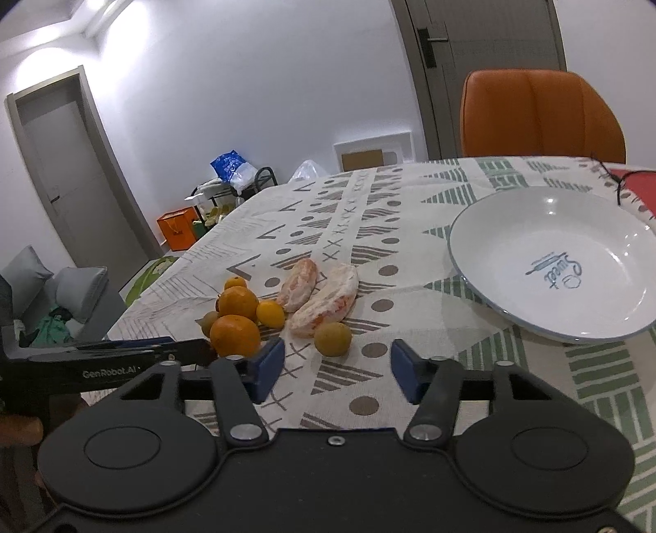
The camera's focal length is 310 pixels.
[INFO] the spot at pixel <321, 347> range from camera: 8.5in
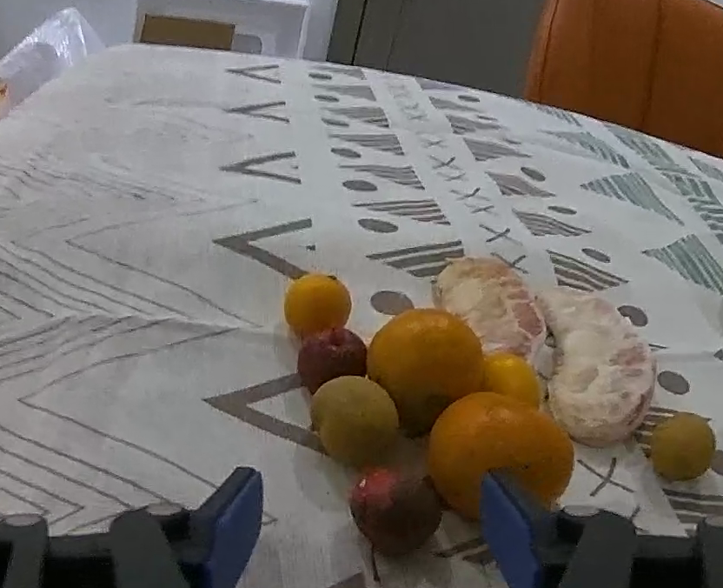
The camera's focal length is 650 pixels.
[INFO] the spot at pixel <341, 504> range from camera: 7.1in
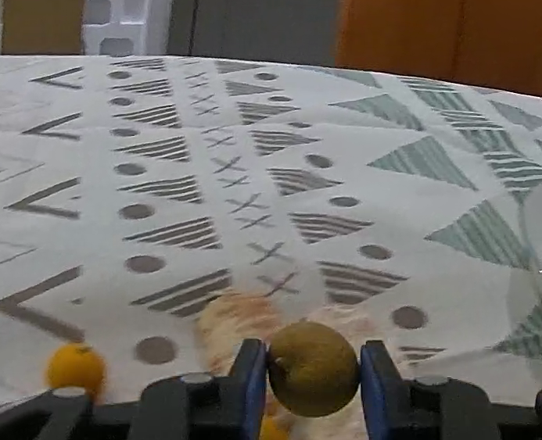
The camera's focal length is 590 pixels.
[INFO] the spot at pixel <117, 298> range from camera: 10.1in
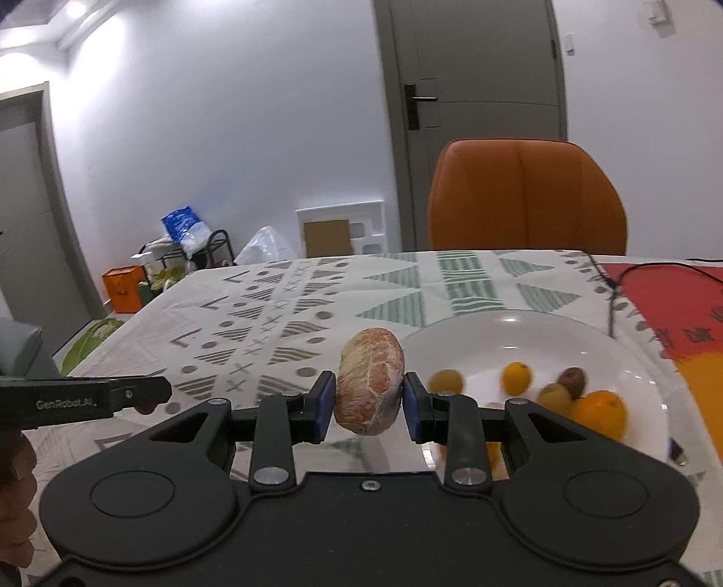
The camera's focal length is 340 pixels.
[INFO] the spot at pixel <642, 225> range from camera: 33.4in
